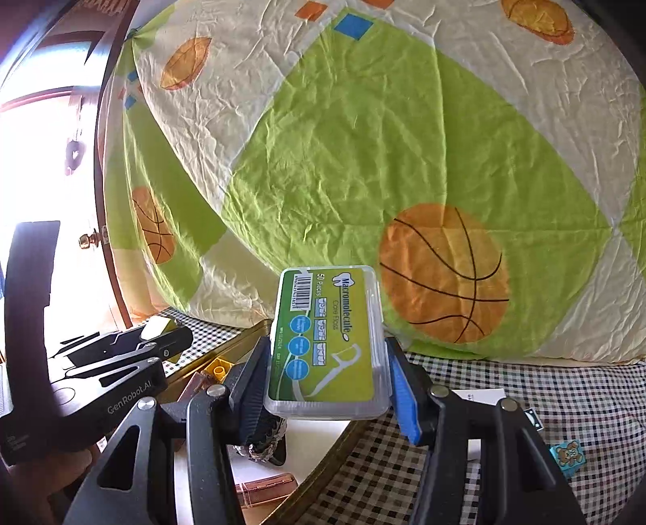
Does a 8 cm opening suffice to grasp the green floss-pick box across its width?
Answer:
Yes
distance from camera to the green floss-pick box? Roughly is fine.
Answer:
10 cm
